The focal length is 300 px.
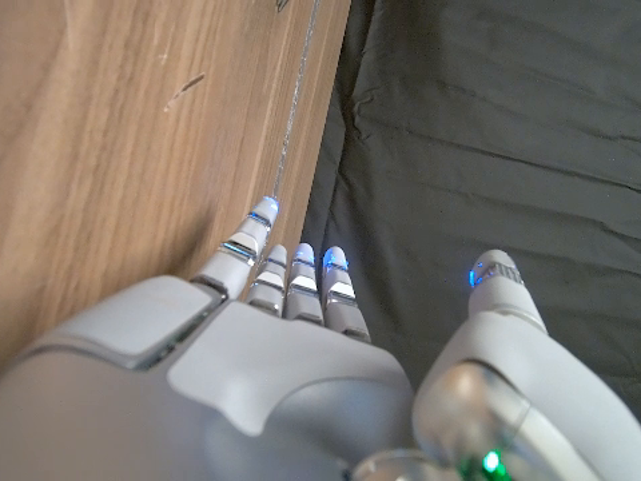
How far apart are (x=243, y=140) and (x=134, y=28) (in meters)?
0.118

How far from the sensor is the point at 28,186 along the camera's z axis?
92 millimetres

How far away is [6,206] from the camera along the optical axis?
8.7cm

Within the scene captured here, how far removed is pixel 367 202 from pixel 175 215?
0.481 m

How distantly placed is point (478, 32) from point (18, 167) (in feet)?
2.562

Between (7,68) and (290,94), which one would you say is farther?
(290,94)

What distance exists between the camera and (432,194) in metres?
0.602

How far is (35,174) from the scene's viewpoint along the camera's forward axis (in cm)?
9.3

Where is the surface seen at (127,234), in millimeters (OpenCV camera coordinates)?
(-83, -2, 133)

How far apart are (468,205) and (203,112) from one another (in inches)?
22.15

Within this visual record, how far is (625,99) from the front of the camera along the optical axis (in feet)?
1.969

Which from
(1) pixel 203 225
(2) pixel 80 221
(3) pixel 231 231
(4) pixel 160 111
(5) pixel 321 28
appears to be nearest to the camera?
(2) pixel 80 221

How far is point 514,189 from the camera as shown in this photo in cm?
59.4

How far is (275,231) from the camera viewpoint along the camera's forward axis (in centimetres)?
38.6

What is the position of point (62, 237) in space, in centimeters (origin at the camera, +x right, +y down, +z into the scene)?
(-8.5, -0.1, 10.4)

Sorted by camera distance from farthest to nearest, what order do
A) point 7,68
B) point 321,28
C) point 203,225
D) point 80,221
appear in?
1. point 321,28
2. point 203,225
3. point 80,221
4. point 7,68

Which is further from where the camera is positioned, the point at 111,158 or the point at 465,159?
the point at 465,159

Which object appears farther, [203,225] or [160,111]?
[203,225]

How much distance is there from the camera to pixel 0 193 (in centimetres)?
8.5

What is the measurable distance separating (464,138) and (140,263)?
63.5 cm

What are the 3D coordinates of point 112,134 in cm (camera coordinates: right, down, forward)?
(-7.7, -3.6, 11.6)

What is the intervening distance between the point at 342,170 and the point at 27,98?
55.5cm

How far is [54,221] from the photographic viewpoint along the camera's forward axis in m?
0.101
